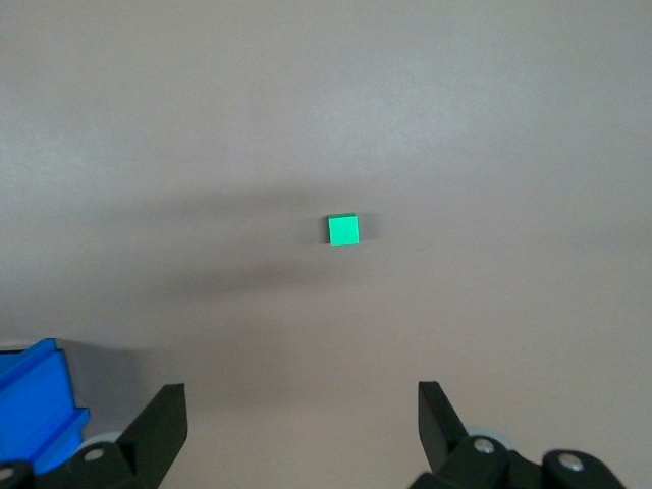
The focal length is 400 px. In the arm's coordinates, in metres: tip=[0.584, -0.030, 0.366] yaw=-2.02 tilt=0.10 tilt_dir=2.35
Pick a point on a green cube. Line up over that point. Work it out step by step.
Green cube: at (342, 224)
Spot straight below the gripper: (326, 232)
Error right in the picture ≈ 0.022 m
Error up in the picture ≈ 0.015 m
Picture right, in the arm's axes = (cos(yaw), sin(yaw)) = (cos(-2.02), sin(-2.02)) = (-0.434, -0.901)
Picture up, in the arm's axes = (-sin(yaw), cos(yaw)) = (0.901, -0.434)
Move = error right × picture right + error up × picture up = 0.022 × (-0.434, -0.901) + 0.015 × (0.901, -0.434) = (0.004, -0.026) m
New position = tip + move = (0.584, -0.030) + (0.004, -0.026) = (0.588, -0.056) m
Distance to move = √(0.004² + (-0.026)²) = 0.026 m
Lined up to begin with (within 0.02 m)? 0.026 ≥ 0.02, so no
